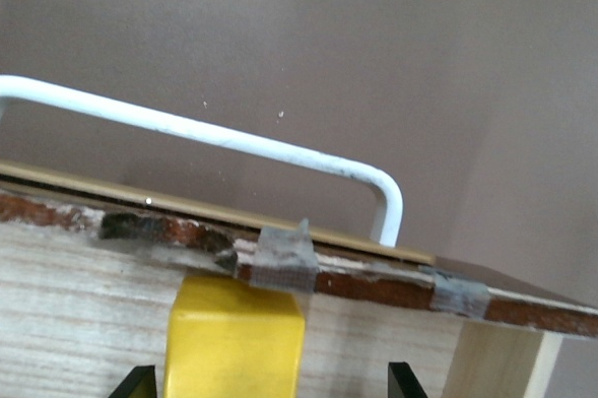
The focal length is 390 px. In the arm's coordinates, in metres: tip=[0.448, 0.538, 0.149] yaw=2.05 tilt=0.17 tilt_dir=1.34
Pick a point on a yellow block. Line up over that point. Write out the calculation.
Yellow block: at (234, 358)
Where the gripper would land: (273, 371)
Error right in the picture: about -0.016 m
Error up in the picture: about 0.017 m
Picture right, in the arm's axes = (cos(yaw), sin(yaw)) = (cos(2.05), sin(2.05)) = (-0.461, 0.887)
Picture up, in the arm's axes = (-sin(yaw), cos(yaw)) = (-0.887, -0.461)
Move = error right * picture right + error up * picture up = -0.016 * (-0.461, 0.887) + 0.017 * (-0.887, -0.461) = (-0.008, -0.022) m
Target = tip + move = (0.448, 0.538) + (-0.008, -0.022) = (0.440, 0.516) m
Distance to move = sqrt((-0.008)^2 + (-0.022)^2) = 0.023 m
Already lined up (within 0.02 m)? 0.023 >= 0.02, so no
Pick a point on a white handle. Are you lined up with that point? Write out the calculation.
White handle: at (206, 136)
Where the gripper would land: (273, 371)
Error right in the picture: about -0.023 m
Error up in the picture: about 0.095 m
Picture right, in the arm's axes = (cos(yaw), sin(yaw)) = (cos(2.05), sin(2.05)) = (-0.461, 0.887)
Picture up, in the arm's axes = (-sin(yaw), cos(yaw)) = (-0.887, -0.461)
Move = error right * picture right + error up * picture up = -0.023 * (-0.461, 0.887) + 0.095 * (-0.887, -0.461) = (-0.074, -0.064) m
Target = tip + move = (0.448, 0.538) + (-0.074, -0.064) = (0.374, 0.474) m
Distance to move = sqrt((-0.074)^2 + (-0.064)^2) = 0.098 m
Lined up (within 0.02 m)? 0.098 >= 0.02, so no
